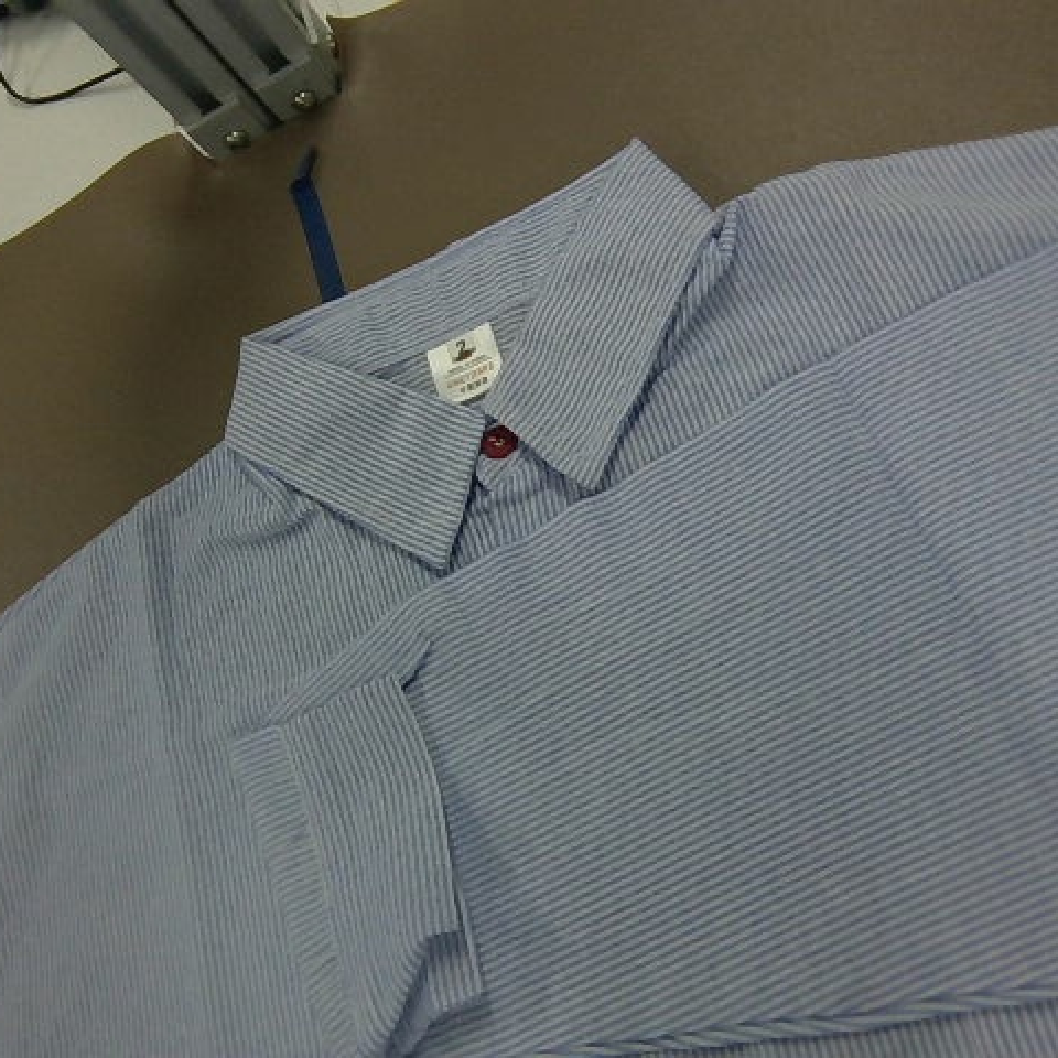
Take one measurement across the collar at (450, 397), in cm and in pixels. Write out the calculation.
Actual size ≈ 15.6 cm
Edges: (287, 480), (686, 279)
Apparent size = sqrt((686 - 287)^2 + (480 - 279)^2) = 447 px
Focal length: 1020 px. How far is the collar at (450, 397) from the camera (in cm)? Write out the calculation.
Distance = focal length * actual size / apparent size = 1020 * 15.6 / 447 = 35.6 cm
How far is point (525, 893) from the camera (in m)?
0.30
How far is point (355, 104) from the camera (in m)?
0.41
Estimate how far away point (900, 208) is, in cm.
31.6
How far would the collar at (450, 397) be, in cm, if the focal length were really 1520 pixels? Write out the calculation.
Distance = focal length * actual size / apparent size = 1520 * 15.6 / 447 = 53.0 cm
